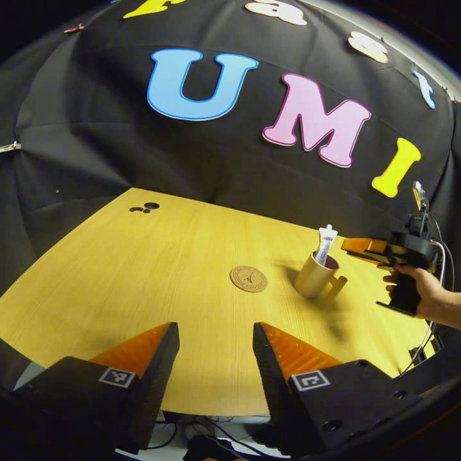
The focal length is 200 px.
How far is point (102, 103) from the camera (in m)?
0.481
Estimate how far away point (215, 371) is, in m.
0.246
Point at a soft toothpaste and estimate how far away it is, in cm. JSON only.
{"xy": [325, 244], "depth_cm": 41.9}
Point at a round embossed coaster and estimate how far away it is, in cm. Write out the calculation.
Pixel: (248, 279)
Edge pixels: (230, 271), (266, 286)
Size in the image = √((266 - 230)² + (286 - 271)²) = 39 px
Real size ≈ 9.2 cm
Distance = focal length · real size / size in the image = 200 · 9.2 / 39 = 47.2 cm
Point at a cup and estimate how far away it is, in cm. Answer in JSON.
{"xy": [317, 276], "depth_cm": 41.9}
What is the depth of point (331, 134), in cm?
55.1
